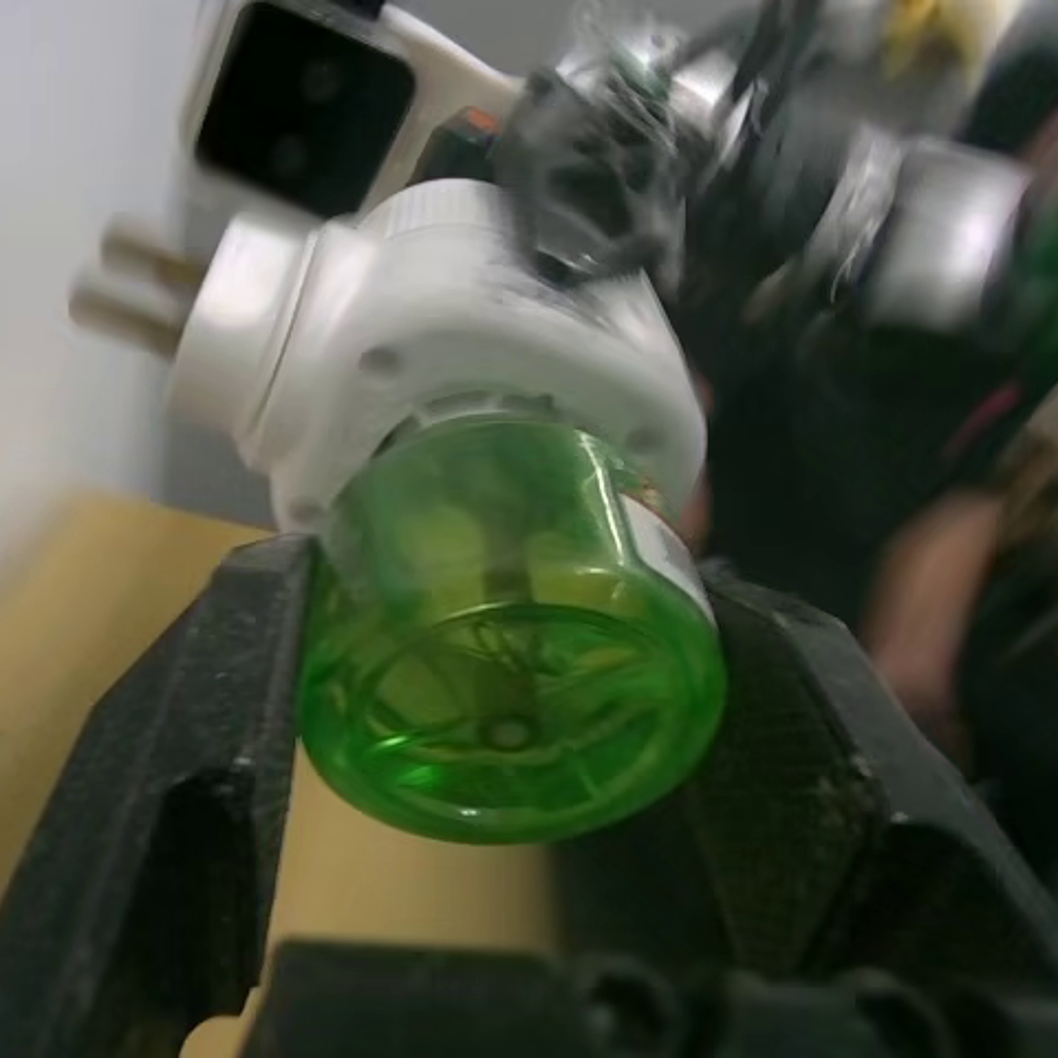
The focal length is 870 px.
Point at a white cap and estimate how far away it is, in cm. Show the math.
Position in the image: (239, 325)
Edge pixels: (205, 423), (273, 218)
Span in pixels = sqrt((273 - 205)^2 + (423 - 218)^2) = 216 px
Actual span ≈ 2.9 cm
Distance = focal length * actual span / span in pixels = 870 * 2.9 / 216 = 11.7 cm
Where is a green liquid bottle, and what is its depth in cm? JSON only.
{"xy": [512, 682], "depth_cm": 8.5}
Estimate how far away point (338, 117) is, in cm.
18.4
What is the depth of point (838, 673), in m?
0.08
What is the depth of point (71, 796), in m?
0.06
